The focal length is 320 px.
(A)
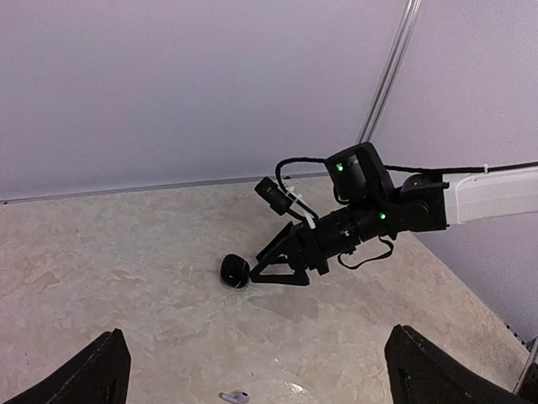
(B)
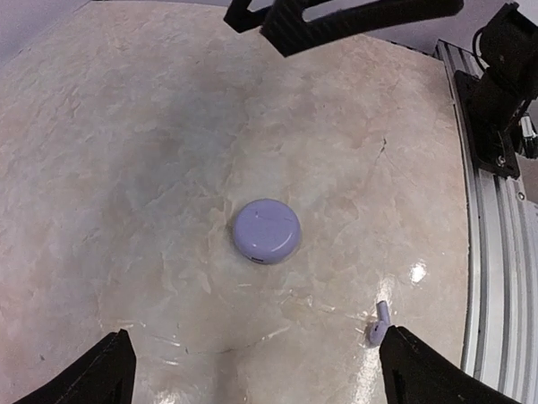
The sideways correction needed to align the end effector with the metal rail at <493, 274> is 22 centimeters right.
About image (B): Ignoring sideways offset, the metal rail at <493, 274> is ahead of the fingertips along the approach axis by 10 centimeters.
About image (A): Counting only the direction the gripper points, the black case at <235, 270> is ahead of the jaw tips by 30 centimeters.
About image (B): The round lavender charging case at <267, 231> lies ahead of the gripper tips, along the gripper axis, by 13 centimeters.
